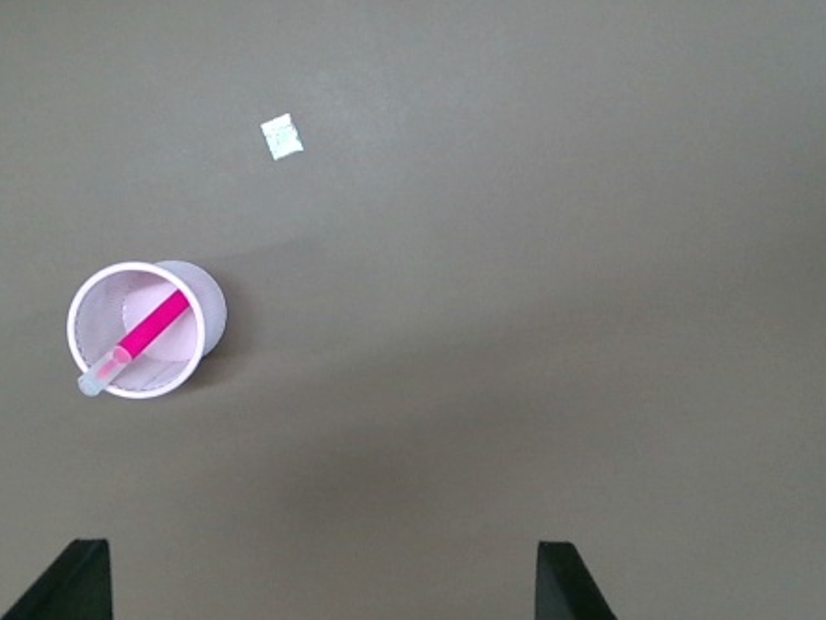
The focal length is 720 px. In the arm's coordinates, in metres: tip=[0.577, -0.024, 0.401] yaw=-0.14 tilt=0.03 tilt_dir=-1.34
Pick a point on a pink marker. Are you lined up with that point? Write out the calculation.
Pink marker: pixel (88, 384)
Spot straight below the gripper: (354, 305)
Gap right in the image ≈ -0.167 m
Gap up in the image ≈ -0.031 m
Image right, in the arm's axes = (cos(yaw), sin(yaw)) = (cos(-0.14), sin(-0.14)) = (0.990, -0.140)
Image up, in the arm's axes = (-sin(yaw), cos(yaw)) = (0.140, 0.990)
Move = gap right * image right + gap up * image up = -0.167 * (0.990, -0.140) + (-0.031) * (0.140, 0.990) = (-0.170, -0.007) m
New position = tip + move = (0.577, -0.024) + (-0.170, -0.007) = (0.407, -0.031) m
Length of the move = sqrt((-0.170)^2 + (-0.007)^2) = 0.170 m
Lined up (within 0.02 m)? 0.170 >= 0.02, so no
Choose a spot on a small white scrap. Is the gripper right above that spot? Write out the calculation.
Small white scrap: pixel (281, 136)
Spot straight below the gripper: (354, 305)
Gap right in the image ≈ -0.053 m
Gap up in the image ≈ 0.131 m
Image right, in the arm's axes = (cos(yaw), sin(yaw)) = (cos(-0.14), sin(-0.14)) = (0.990, -0.140)
Image up, in the arm's axes = (-sin(yaw), cos(yaw)) = (0.140, 0.990)
Move = gap right * image right + gap up * image up = -0.053 * (0.990, -0.140) + 0.131 * (0.140, 0.990) = (-0.034, 0.137) m
New position = tip + move = (0.577, -0.024) + (-0.034, 0.137) = (0.543, 0.113) m
Length of the move = sqrt((-0.034)^2 + 0.137^2) = 0.141 m
Lined up (within 0.02 m)? 0.141 >= 0.02, so no
